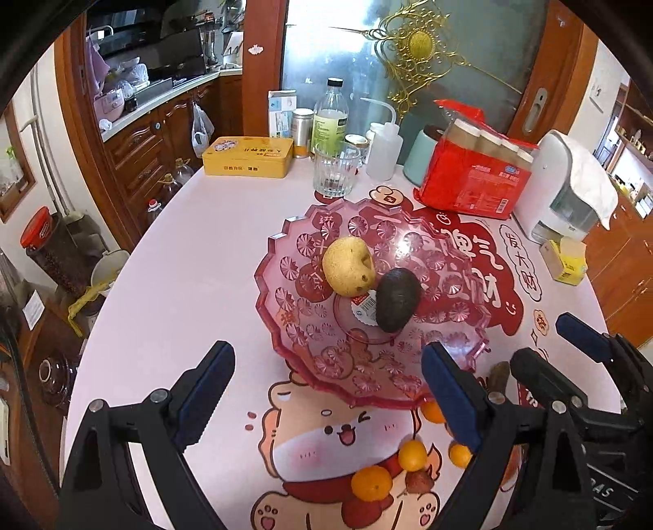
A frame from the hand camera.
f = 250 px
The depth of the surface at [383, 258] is 35.6 cm.
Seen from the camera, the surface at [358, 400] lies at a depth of 18.8 cm.
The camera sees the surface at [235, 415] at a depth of 22.6 cm.
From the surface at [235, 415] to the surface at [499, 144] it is 62.1 cm.
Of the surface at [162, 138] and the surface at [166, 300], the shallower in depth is the surface at [166, 300].
